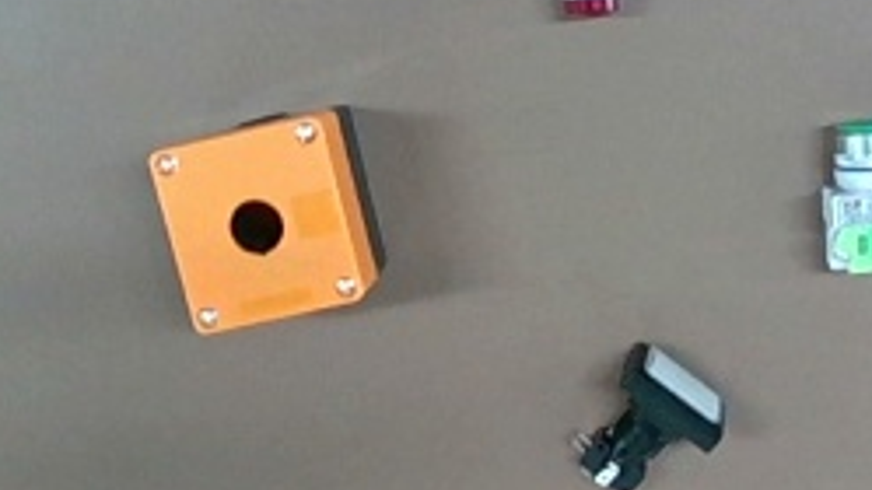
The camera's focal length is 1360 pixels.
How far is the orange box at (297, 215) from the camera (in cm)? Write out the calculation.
Real size ≈ 8.0 cm
Opposite edges: (171, 246), (365, 199)
Size in pixels = √((365 - 171)² + (246 - 199)²) = 200 px
Distance from the camera = focal length · real size / size in pixels = 1360 · 8.0 / 200 = 54.4 cm
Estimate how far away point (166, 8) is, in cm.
59.1
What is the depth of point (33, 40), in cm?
59.3
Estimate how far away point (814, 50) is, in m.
0.59
